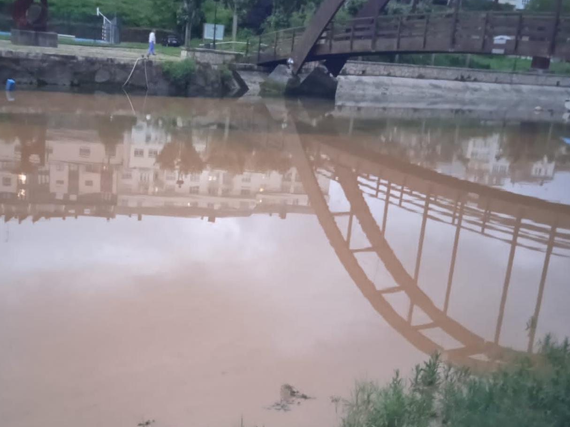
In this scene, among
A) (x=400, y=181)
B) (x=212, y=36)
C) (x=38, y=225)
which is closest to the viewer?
(x=38, y=225)

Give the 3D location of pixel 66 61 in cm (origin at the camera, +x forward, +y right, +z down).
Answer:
(2943, -827, -579)

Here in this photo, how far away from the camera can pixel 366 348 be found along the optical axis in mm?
7979

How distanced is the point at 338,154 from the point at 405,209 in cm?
578

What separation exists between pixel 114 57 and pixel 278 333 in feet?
81.7

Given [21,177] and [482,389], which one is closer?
[482,389]

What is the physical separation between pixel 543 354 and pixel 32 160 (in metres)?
11.4

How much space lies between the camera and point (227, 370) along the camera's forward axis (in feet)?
23.1

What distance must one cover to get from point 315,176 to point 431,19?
10.4 m

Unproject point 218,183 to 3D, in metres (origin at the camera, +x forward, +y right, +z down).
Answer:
(15.45, -1.31, -0.59)

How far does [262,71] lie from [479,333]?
27254mm

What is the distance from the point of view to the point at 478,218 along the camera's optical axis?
14431 mm

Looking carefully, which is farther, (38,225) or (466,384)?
(38,225)

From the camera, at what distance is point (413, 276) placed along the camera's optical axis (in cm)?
1068

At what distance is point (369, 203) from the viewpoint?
49.5ft

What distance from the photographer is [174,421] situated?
6.04m

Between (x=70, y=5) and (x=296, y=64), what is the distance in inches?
744

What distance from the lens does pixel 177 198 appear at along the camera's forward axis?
13.9 metres

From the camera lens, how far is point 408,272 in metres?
10.9

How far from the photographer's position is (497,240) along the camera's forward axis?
1279 cm

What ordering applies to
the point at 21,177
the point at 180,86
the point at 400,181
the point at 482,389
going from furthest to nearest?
1. the point at 180,86
2. the point at 400,181
3. the point at 21,177
4. the point at 482,389

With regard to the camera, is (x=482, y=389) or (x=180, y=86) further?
(x=180, y=86)

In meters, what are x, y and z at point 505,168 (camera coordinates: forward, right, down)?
(20.42, 5.53, -1.13)
